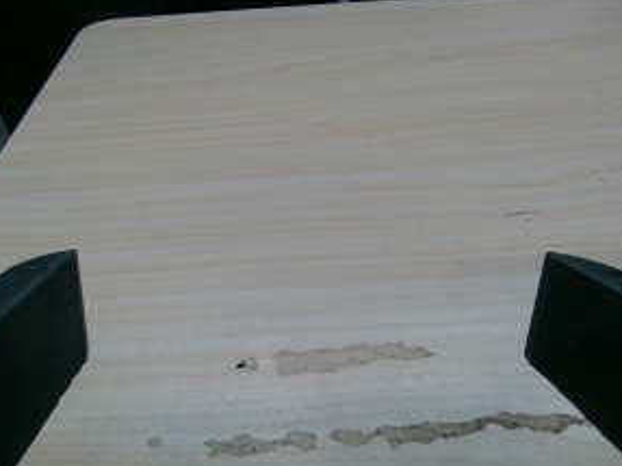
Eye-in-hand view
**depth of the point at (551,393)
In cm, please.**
14 centimeters

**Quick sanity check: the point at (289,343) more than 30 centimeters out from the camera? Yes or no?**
no

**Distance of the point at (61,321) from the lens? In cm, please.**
8 centimeters

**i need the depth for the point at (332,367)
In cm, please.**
14 centimeters

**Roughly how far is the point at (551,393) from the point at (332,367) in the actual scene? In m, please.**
0.06 meters

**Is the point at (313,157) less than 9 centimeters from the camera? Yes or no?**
no

